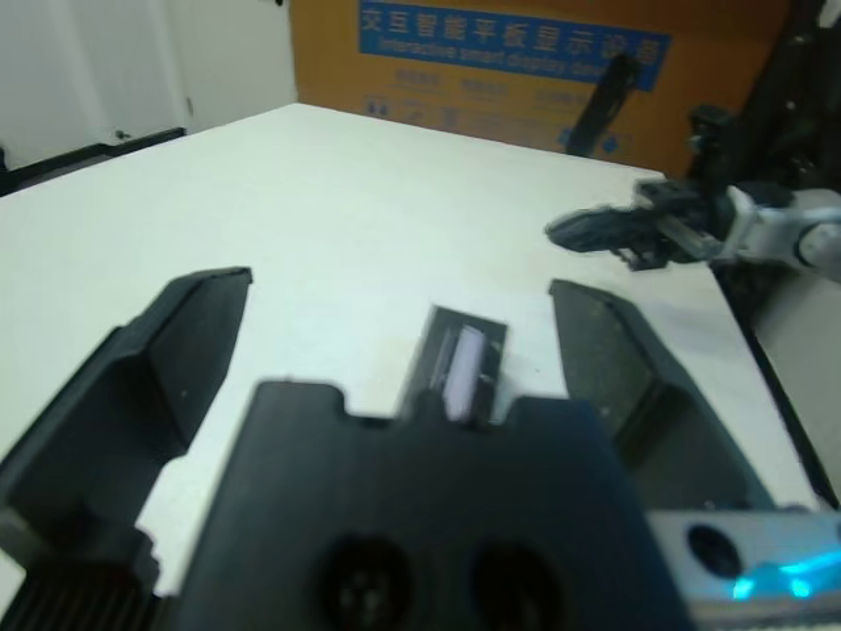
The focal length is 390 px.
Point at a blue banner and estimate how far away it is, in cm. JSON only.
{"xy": [511, 51], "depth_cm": 157.4}
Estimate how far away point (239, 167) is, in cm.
60.9
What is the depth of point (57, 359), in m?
0.281
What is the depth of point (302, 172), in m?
0.610
